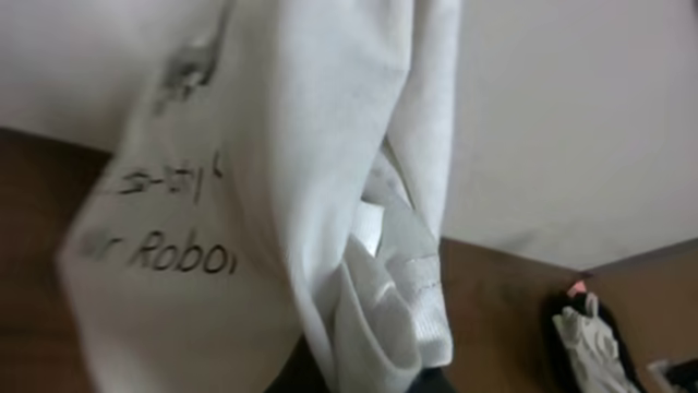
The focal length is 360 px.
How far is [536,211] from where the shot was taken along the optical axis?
1.693ft

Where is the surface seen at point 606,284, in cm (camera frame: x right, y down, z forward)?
(54.1, 18.4, 74.0)

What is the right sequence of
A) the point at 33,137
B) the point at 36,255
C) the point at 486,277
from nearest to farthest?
the point at 36,255 → the point at 33,137 → the point at 486,277

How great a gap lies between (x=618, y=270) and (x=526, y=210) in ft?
1.342

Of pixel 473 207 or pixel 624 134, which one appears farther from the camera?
pixel 473 207

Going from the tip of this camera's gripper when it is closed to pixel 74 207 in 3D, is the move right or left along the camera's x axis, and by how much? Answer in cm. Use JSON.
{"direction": "left", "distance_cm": 20.5}

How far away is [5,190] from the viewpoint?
0.239 meters

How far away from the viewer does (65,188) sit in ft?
0.861

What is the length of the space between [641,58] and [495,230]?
323 mm

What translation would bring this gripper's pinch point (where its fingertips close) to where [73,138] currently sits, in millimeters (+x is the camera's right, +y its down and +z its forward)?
(-223, -81, 189)

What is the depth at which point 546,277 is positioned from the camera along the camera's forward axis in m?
0.760

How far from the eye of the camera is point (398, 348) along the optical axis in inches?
2.69

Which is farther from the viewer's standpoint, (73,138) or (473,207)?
(473,207)

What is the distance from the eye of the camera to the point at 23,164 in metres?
0.252

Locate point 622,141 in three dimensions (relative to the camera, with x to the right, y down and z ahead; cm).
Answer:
(30.1, -6.2, 38.8)

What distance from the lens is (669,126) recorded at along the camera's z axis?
37.2cm

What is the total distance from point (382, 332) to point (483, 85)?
0.277 meters

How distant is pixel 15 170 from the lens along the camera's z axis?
247mm

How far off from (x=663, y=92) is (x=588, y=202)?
0.215 m

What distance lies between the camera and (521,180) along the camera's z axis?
0.447 m

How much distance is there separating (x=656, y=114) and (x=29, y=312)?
21.58 inches

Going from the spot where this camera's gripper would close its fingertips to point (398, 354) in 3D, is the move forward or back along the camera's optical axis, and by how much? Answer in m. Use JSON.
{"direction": "back", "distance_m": 0.029}

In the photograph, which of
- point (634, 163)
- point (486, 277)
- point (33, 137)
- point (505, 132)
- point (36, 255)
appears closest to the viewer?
point (36, 255)

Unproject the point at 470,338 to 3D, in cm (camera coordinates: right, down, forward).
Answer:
(18.5, 21.9, 54.3)

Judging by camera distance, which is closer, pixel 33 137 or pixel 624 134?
pixel 33 137

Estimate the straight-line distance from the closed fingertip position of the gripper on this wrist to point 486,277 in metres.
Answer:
0.610
